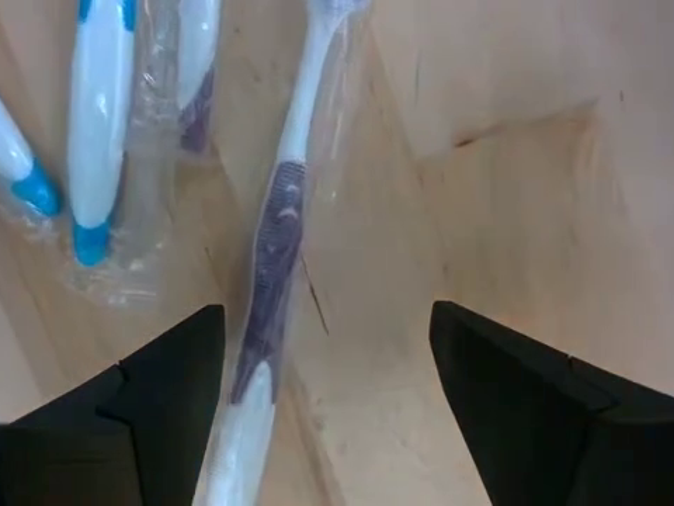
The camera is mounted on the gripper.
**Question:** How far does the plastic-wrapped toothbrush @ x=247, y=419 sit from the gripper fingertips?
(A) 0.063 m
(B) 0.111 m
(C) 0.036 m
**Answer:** (C) 0.036 m

